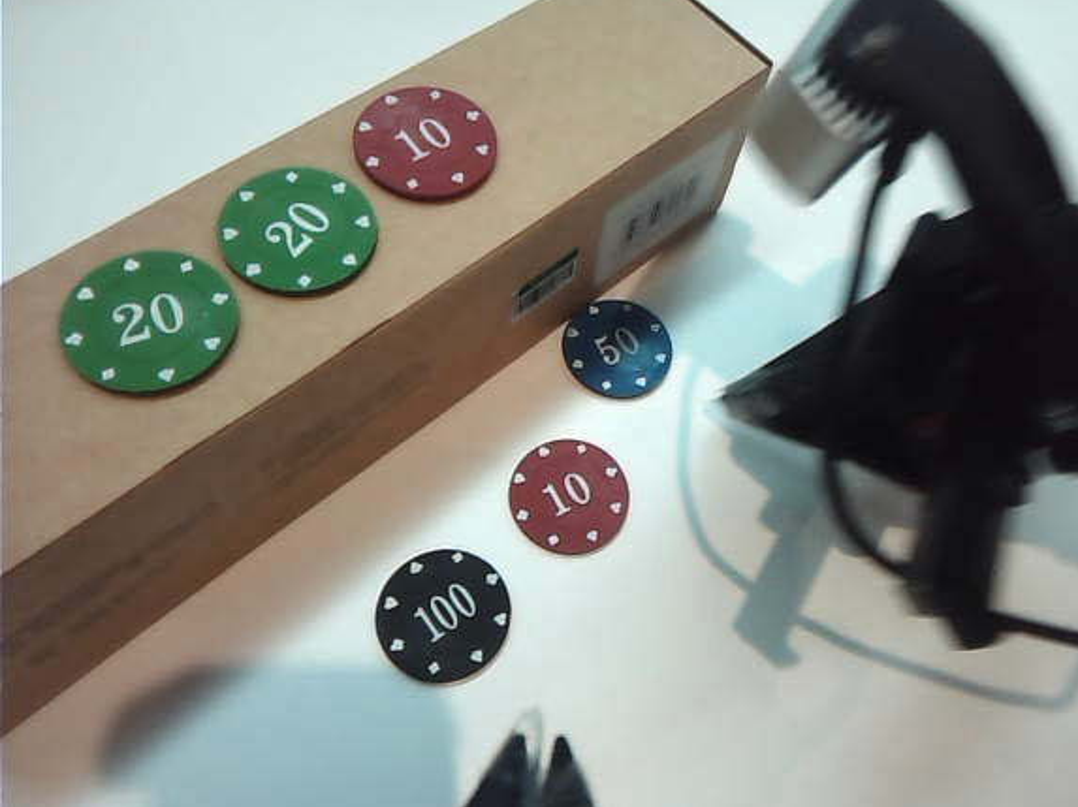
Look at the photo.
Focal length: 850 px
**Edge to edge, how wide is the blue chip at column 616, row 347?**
It measures about 3.8cm.

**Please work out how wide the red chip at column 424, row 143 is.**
3.8cm, roughly.

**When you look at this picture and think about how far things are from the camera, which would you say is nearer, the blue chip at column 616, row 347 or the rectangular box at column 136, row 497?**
Going with the rectangular box.

